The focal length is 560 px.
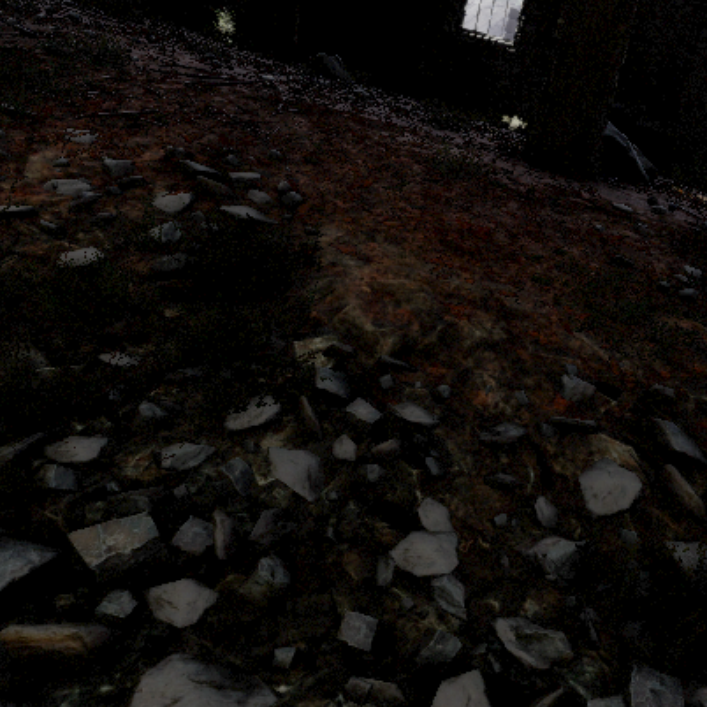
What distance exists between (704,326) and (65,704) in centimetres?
253

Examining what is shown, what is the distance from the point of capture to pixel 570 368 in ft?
6.44

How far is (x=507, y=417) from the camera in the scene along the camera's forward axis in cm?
175

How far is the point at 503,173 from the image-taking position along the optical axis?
11.3ft

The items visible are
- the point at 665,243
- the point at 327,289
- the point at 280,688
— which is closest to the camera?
the point at 280,688

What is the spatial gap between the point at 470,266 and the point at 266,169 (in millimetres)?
1224

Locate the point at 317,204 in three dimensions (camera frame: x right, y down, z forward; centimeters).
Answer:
(-15, -68, 282)

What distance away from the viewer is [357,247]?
253cm

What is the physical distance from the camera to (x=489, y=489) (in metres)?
1.51

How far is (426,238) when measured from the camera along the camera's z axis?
266 cm

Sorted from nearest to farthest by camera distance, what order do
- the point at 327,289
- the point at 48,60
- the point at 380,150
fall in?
the point at 327,289 < the point at 380,150 < the point at 48,60

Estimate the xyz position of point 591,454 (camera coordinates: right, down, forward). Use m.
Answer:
(0.74, 0.31, 1.64)

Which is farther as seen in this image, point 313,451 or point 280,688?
point 313,451

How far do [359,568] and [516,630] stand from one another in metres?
0.39

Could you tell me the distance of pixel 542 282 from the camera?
95.2 inches

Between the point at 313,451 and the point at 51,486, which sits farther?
the point at 313,451

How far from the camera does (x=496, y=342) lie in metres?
2.06

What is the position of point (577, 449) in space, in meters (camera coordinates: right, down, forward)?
(0.70, 0.30, 1.66)

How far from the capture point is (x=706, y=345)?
2.18 m

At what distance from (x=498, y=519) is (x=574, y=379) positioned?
27.5 inches

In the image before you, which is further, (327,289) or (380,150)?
(380,150)

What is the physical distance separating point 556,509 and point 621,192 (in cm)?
339

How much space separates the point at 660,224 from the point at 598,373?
73.7 inches
